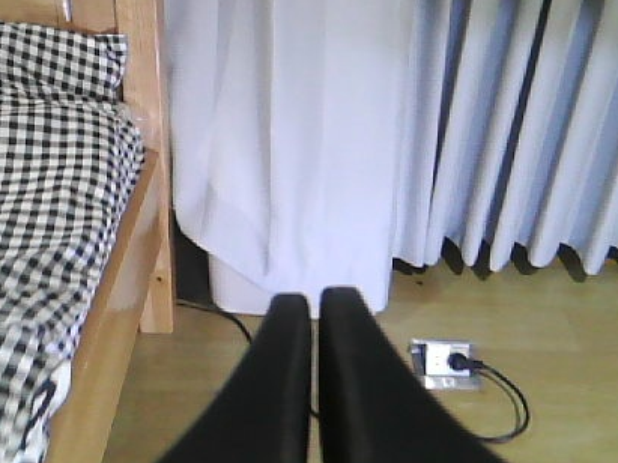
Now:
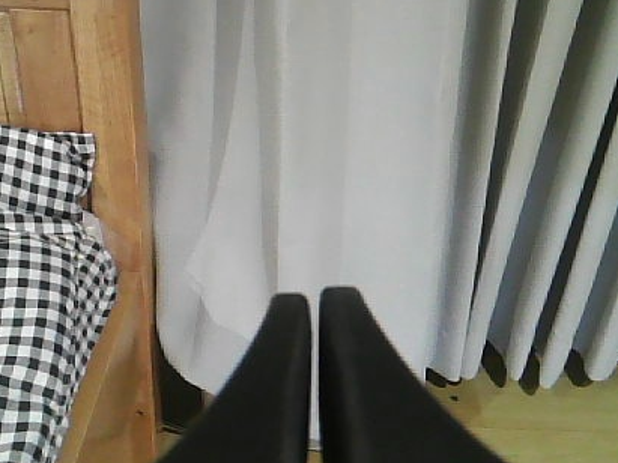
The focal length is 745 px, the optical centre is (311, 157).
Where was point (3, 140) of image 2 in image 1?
[56, 38]
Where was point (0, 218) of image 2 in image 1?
[56, 97]
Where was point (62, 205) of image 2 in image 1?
[102, 90]
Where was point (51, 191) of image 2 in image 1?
[94, 79]
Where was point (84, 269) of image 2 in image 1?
[123, 133]
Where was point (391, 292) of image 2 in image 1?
[362, 176]
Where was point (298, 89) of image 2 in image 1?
[286, 2]
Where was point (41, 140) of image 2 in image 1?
[85, 40]
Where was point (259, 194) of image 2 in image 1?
[255, 92]
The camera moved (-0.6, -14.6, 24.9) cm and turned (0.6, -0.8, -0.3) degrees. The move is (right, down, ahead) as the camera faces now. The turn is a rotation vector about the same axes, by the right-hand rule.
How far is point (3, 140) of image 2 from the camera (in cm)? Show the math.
Same point in image 1: (56, 38)
Lens distortion: small
Corrected for the turn = (56, 38) rotated by (-0.6, 0.8, 0.3) degrees = (69, 45)
Disparity in y = 45 − 140 = -95 px
Pixels from centre = 45 − 157 = -112 px
Depth = (focal length × move down − pixels from centre × move ahead) / disparity = (745 × (-14.6) − (-112) × 24.9) / (-95) = (-10877 − (-2788.8)) / (-95) = -8088.2 / (-95) = 85.1 cm
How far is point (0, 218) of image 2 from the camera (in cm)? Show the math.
Same point in image 1: (56, 97)
Lens distortion: small
Corrected for the turn = (56, 97) rotated by (-0.6, 0.8, 0.3) degrees = (68, 104)
Disparity in y = 104 − 218 = -114 px
Pixels from centre = 104 − 157 = -53 px
Depth = (focal length × move down − pixels from centre × move ahead) / disparity = (745 × (-14.6) − (-53) × 24.9) / (-114) = (-10877 − (-1319.7)) / (-114) = -9557.3 / (-114) = 83.8 cm
